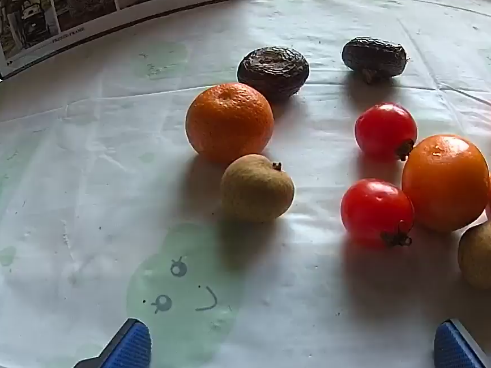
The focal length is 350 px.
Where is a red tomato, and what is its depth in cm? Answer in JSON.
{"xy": [376, 211], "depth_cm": 11.7}
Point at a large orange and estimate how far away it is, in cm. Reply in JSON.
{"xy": [445, 172], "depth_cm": 11.5}
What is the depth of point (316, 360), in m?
0.108
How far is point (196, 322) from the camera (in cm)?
11.5
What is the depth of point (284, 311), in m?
0.118
